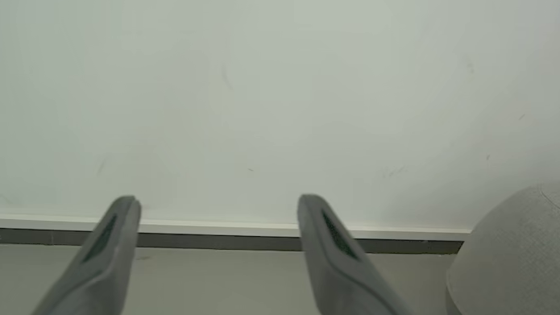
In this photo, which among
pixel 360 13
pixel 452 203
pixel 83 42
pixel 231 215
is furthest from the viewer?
pixel 452 203

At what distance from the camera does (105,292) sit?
7.7 cm

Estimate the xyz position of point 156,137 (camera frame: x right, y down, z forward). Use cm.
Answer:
(-21.5, -3.6, 66.6)

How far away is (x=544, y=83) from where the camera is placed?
0.808 meters

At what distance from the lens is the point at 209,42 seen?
0.614 m

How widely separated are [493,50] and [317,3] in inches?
13.13

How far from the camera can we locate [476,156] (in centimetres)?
86.1

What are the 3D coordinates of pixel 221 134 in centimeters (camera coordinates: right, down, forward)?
(-10.5, -4.1, 69.5)

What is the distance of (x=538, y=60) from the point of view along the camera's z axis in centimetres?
78.1

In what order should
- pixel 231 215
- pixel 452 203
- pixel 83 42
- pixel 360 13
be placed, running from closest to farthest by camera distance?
1. pixel 83 42
2. pixel 360 13
3. pixel 231 215
4. pixel 452 203

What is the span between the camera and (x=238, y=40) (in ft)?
2.050

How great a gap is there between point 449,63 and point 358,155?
0.217 m

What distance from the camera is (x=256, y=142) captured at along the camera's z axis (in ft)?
2.364

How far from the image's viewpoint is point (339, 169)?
0.796 metres

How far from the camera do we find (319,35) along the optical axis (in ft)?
2.153

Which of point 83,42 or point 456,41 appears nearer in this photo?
point 83,42

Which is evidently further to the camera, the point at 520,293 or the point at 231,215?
the point at 231,215

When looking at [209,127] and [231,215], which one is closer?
[209,127]

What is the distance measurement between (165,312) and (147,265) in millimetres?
119

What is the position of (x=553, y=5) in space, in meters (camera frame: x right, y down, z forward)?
(0.450, -0.252, 0.731)

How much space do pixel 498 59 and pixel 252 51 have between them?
1.437ft

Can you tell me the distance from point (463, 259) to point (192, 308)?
1.511 feet

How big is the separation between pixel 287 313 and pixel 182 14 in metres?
0.544
